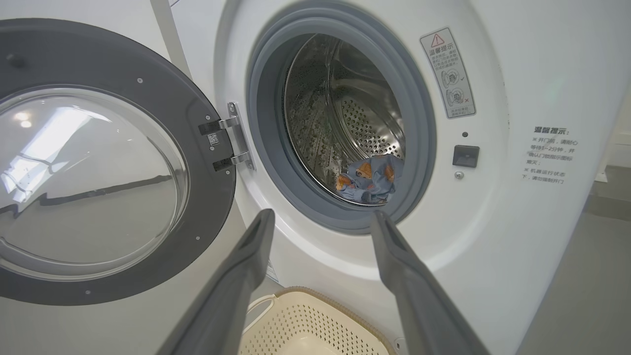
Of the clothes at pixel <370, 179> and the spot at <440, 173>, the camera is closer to the spot at <440, 173>.
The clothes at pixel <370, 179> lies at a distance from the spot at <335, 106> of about 30.6 cm.
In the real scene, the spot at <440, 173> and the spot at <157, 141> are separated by 42.2 cm, point to point.
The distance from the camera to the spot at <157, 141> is 39.5 cm.
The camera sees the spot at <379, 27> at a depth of 23.9 cm.
